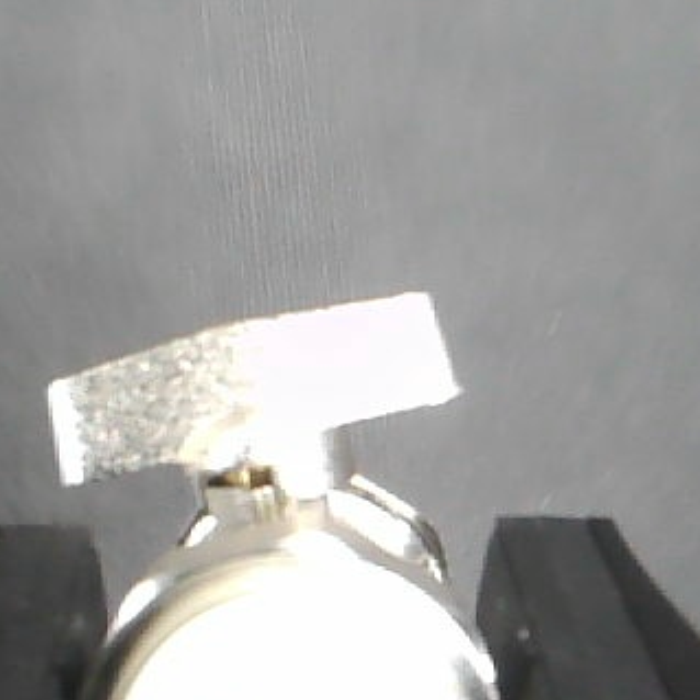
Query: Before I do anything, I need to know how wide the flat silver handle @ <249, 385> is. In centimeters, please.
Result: 1.4 centimeters.
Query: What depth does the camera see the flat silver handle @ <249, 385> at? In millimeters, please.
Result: 105 millimeters.
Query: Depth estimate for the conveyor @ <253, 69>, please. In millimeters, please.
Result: 342 millimeters.
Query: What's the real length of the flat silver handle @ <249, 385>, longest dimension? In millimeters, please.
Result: 42 millimeters.
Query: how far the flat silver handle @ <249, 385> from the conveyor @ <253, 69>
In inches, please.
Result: 9.8 inches.
